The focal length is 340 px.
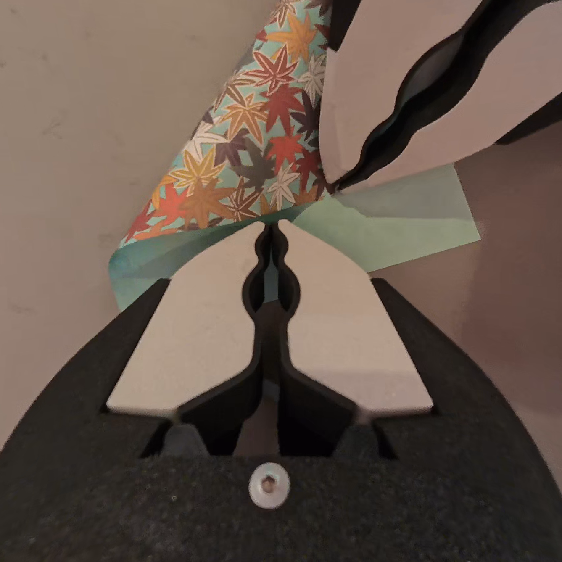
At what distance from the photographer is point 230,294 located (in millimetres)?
90

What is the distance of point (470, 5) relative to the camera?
0.248 ft

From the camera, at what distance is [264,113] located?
0.370ft

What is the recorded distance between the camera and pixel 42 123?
14.5 centimetres

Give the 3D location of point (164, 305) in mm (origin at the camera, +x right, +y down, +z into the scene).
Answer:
(-30, 5, 86)

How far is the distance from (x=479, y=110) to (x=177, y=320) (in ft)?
0.335

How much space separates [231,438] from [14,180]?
0.481ft

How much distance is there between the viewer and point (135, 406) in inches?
2.56

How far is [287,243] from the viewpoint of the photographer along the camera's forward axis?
0.110 metres

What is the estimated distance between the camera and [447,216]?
0.480 ft

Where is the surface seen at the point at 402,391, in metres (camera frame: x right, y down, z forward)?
(0.023, 0.021, 0.069)

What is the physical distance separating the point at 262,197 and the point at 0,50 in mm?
147

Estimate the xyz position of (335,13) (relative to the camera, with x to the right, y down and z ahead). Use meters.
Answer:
(0.014, -0.070, 0.083)

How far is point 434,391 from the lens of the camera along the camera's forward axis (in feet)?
0.225

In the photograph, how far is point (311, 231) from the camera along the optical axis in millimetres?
146

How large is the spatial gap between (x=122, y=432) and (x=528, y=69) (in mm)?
125
